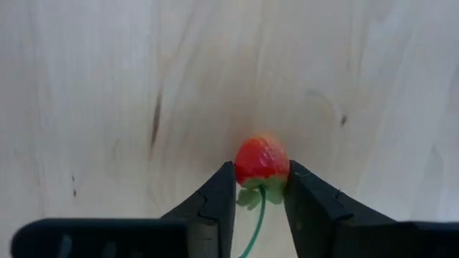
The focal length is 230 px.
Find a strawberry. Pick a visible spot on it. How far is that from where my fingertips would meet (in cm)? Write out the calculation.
Where the fingertips would meet: pixel (253, 171), depth ≈ 11.0 cm
Strawberry: pixel (262, 163), depth ≈ 9.1 cm
Ahead = object depth − fingertip depth = 9.1 − 11.0 = -1.9 cm
Right of the fingertips ≈ 0.2 cm
Down from the fingertips ≈ -0.6 cm
Total distance = √(ahead² + right² + down²) = √((-1.9)² + 0.2² + (-0.6)²) = 2.0 cm
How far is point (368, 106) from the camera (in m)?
0.111
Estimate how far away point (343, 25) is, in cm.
10.3
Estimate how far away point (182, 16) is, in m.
0.097
